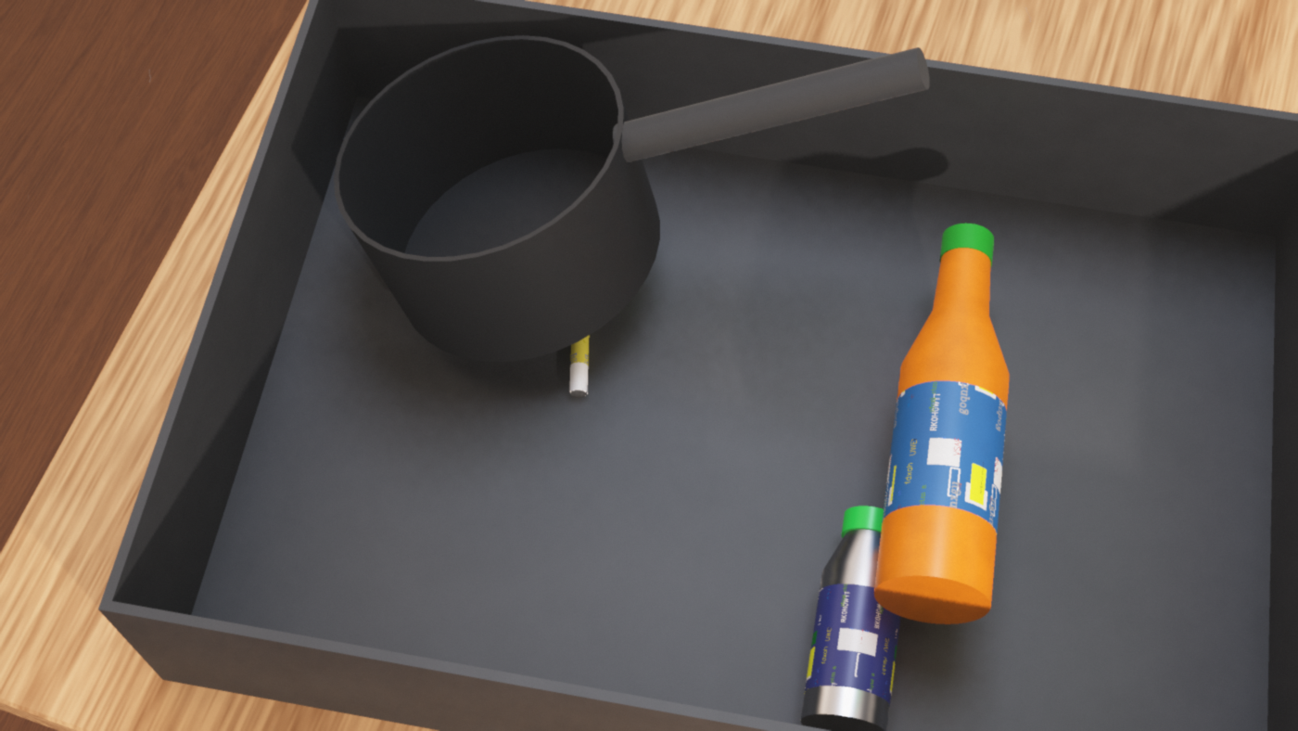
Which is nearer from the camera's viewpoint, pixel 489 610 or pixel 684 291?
pixel 489 610

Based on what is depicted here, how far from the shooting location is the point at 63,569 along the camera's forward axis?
0.946 meters

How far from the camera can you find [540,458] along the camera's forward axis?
973mm

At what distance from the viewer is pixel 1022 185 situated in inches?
41.01

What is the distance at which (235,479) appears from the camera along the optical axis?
0.967 metres

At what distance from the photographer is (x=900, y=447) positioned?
35.25 inches

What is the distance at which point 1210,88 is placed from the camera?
1.095 m

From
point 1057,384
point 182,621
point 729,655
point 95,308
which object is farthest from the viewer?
point 95,308

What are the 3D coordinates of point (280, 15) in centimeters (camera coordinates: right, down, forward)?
(-48.0, -45.5, 217.7)

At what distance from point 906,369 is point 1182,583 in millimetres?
198

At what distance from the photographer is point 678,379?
0.996 metres

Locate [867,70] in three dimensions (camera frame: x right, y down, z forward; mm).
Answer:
(112, -151, 856)

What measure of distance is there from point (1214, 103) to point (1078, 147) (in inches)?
3.30

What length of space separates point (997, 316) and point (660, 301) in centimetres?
20.4

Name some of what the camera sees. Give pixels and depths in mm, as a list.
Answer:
- battery (579, 368): 988 mm

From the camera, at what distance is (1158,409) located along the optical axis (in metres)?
0.987

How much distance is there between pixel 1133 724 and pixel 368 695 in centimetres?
40.8

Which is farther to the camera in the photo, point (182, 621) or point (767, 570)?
point (767, 570)
